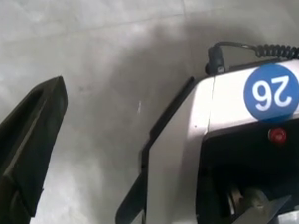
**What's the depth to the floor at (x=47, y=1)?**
27.7 inches.

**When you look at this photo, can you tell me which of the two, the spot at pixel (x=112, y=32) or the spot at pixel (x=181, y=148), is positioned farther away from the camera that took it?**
The spot at pixel (x=112, y=32).

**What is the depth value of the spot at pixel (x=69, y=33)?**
28.2 inches.

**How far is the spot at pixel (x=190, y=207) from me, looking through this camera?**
21.5 inches.

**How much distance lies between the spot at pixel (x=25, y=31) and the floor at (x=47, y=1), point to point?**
3.2 inches.

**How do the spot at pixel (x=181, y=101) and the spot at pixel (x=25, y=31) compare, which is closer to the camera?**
The spot at pixel (x=181, y=101).

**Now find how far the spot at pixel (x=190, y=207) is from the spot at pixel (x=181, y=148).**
4.1 inches.

